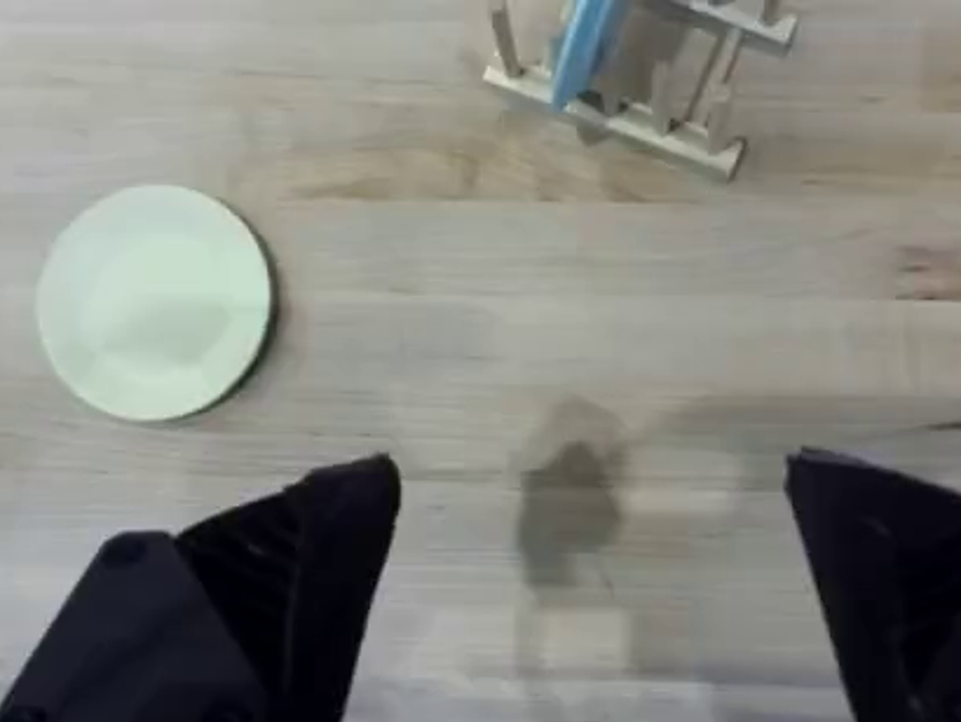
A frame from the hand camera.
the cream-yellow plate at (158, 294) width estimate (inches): 4.5
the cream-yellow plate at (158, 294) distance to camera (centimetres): 41.6
